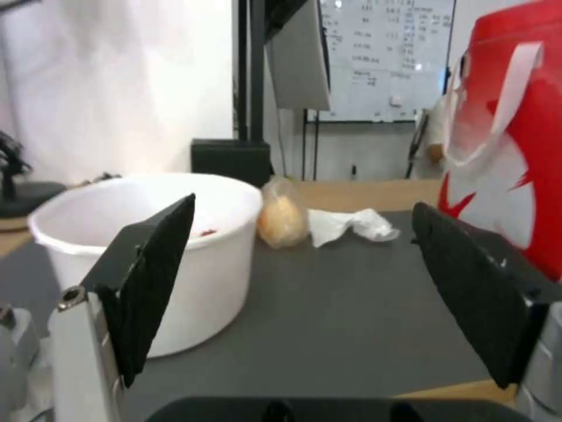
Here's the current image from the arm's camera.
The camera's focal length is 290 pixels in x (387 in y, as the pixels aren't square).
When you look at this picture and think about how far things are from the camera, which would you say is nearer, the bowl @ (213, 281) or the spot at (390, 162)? The bowl @ (213, 281) is closer.
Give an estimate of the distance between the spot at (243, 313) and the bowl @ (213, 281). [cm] Straight line: 8.4 cm.
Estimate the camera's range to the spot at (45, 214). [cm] Close to 26.3 cm.
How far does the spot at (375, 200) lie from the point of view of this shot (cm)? Looks like 73.2 cm.
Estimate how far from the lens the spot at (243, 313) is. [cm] Its depth is about 32.0 cm.
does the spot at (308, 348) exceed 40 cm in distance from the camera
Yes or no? no
